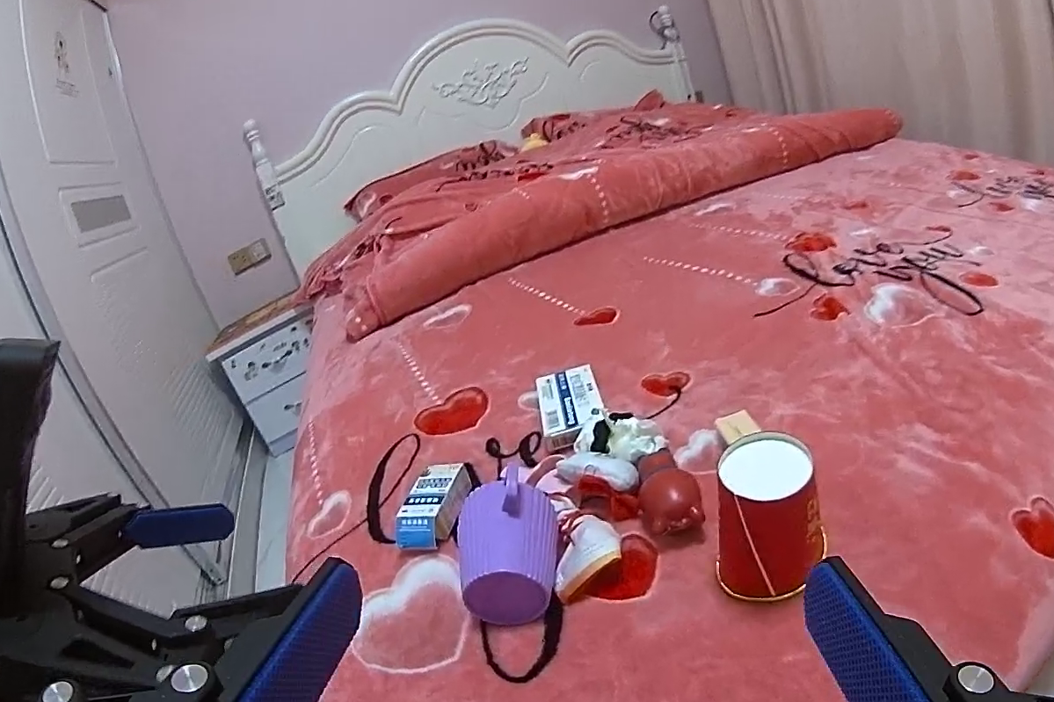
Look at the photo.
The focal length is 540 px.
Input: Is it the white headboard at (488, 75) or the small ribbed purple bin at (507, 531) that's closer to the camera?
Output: The small ribbed purple bin is closer to the camera.
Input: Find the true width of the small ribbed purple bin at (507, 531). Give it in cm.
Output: My estimate is 6.1 centimetres.
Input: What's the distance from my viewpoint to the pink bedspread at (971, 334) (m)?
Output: 0.444 metres from the camera.
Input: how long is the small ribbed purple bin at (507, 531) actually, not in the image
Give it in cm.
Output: Probably 10.0 centimetres.
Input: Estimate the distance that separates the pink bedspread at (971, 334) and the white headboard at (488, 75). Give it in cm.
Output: About 204.7 centimetres, straight-line.
